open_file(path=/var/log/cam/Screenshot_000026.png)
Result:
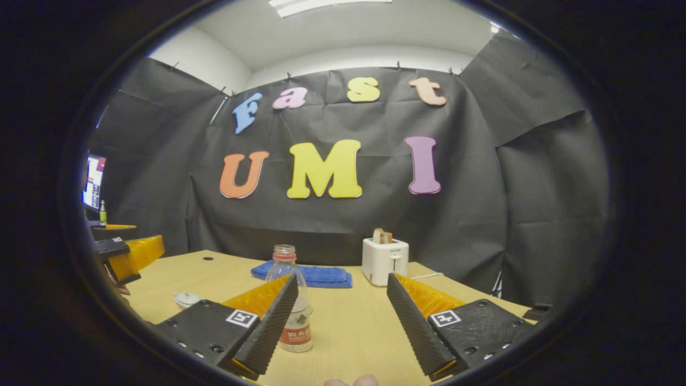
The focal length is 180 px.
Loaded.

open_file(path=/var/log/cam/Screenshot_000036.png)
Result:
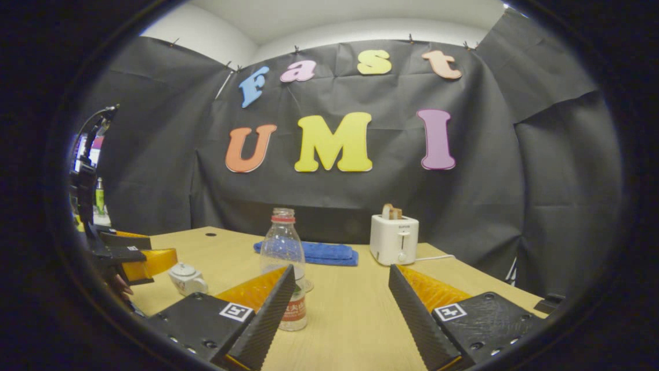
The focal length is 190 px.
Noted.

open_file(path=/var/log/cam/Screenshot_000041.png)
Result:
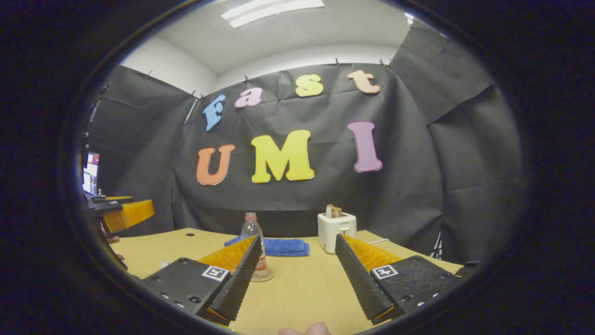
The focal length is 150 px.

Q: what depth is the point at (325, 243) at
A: about 52 cm
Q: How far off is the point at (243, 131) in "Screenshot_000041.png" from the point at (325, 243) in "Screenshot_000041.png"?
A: about 86 cm
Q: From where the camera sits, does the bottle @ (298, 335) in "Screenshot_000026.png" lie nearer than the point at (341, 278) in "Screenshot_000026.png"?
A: yes
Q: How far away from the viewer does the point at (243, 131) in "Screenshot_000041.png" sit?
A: about 90 cm
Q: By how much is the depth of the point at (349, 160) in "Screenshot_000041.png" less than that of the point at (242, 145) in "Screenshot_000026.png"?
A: 21 cm
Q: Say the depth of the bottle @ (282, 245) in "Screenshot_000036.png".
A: about 21 cm
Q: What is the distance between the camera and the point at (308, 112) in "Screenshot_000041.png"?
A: about 83 cm
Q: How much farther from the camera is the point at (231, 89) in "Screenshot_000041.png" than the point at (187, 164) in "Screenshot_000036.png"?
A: 14 cm
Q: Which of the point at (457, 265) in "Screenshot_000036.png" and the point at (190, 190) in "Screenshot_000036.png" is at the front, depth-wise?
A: the point at (457, 265) in "Screenshot_000036.png"
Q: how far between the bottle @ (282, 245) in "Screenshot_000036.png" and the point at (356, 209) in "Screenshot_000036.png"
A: about 60 cm
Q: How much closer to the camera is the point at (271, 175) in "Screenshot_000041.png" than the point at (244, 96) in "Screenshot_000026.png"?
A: 25 cm
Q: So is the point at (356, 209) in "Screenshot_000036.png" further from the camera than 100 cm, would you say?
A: no
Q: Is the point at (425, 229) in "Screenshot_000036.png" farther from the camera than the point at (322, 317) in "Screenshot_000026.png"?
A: yes
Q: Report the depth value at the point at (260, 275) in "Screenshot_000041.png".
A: about 32 cm
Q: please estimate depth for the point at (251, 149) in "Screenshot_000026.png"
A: about 93 cm
